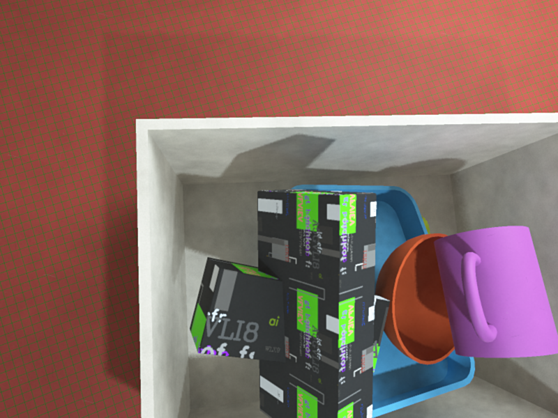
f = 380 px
Camera-to-bowl at pixel <416, 301> range in m? Digits only.
Answer:
0.419
Camera-to-mug at pixel <499, 292> range in m? Digits only.
Answer:
0.299
Camera-to-box at pixel <320, 301> range in m? Digits only.
Answer:
0.260
Camera-to-point <524, 416> range in m? Digits only.
Answer:
0.390
Camera-to-point <251, 179> range in m? Digits only.
Answer:
0.496
Camera-to-point <268, 216> range in m? Digits only.
Answer:
0.298
